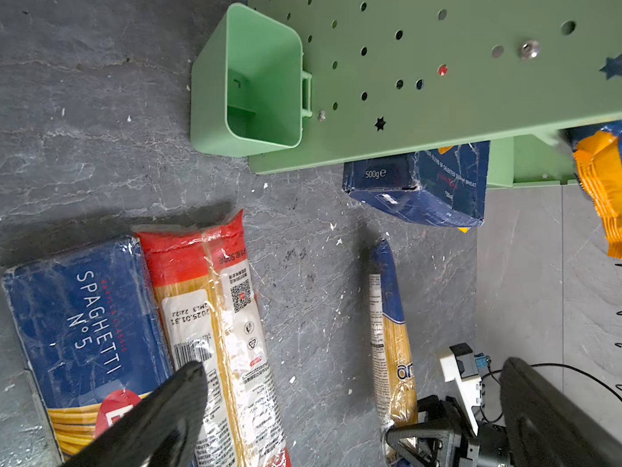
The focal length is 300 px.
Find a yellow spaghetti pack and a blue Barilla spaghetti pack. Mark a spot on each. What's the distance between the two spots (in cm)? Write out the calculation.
Yellow spaghetti pack: at (389, 337), depth ~ 39.5 cm
Blue Barilla spaghetti pack: at (81, 302), depth ~ 20.1 cm
Difference across the image ~ 24.8 cm
Depth difference = 39.5 - 20.1 = 19.4 cm
Total distance = sqrt(difference across the image**2 + depth difference**2) = sqrt(24.8**2 + 19.4**2) = 31.5 cm
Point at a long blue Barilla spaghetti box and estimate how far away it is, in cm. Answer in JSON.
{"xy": [428, 186], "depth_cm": 22.1}
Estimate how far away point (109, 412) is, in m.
0.207
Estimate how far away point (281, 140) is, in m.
0.262
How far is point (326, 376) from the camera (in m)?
0.401
